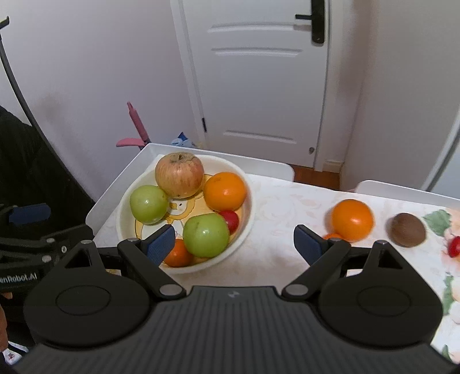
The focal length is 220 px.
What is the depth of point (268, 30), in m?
0.862
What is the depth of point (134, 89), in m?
0.857
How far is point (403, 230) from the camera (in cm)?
21.5
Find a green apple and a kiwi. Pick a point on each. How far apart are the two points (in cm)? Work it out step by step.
Green apple: pixel (205, 234), depth ≈ 21.8 cm
Kiwi: pixel (408, 231), depth ≈ 21.0 cm
Gap in the image plane ≈ 26.7 cm
Depth gap = 21.8 - 21.0 = 0.8 cm
Total distance = √(gap in the image plane² + depth gap²) = √(26.7² + 0.8²) = 26.7 cm
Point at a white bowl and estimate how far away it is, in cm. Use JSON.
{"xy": [213, 165], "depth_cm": 34.4}
